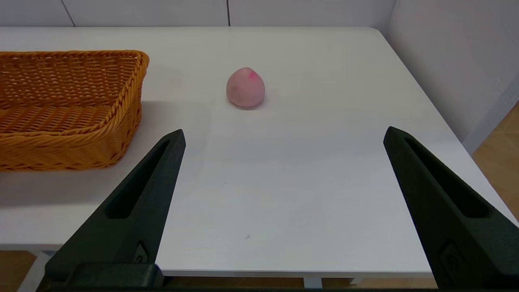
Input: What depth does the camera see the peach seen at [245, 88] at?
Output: around 15.4 inches
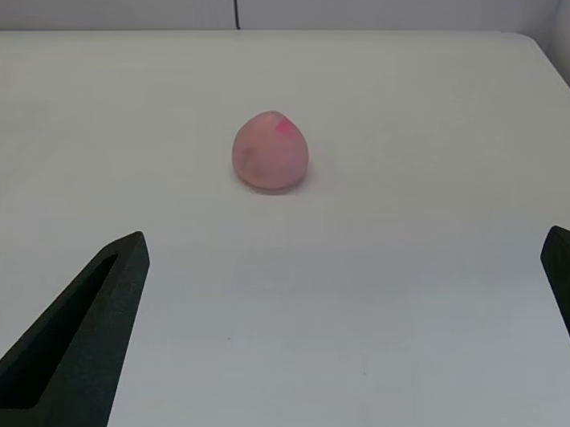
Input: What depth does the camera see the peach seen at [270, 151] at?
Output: around 15.4 inches
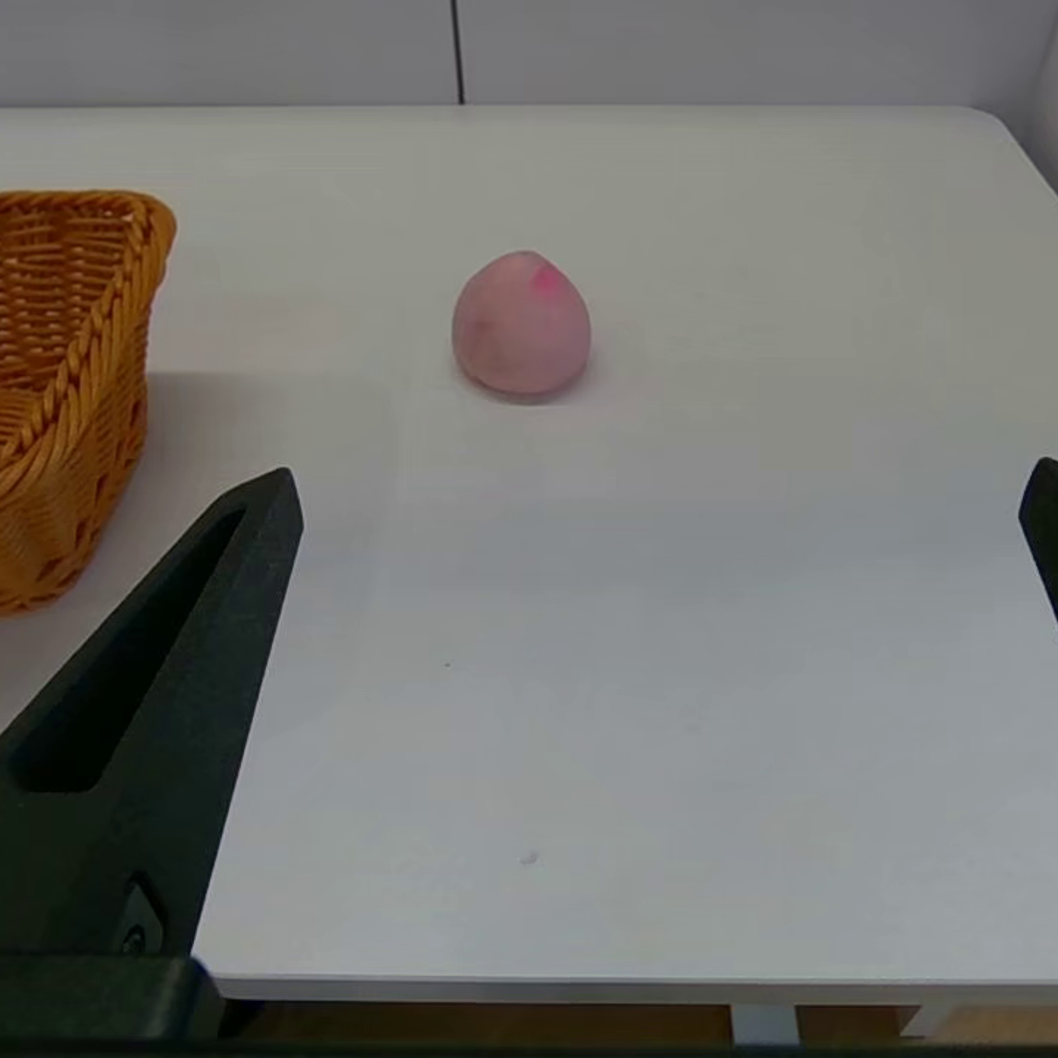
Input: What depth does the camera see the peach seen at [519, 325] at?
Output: around 15.5 inches
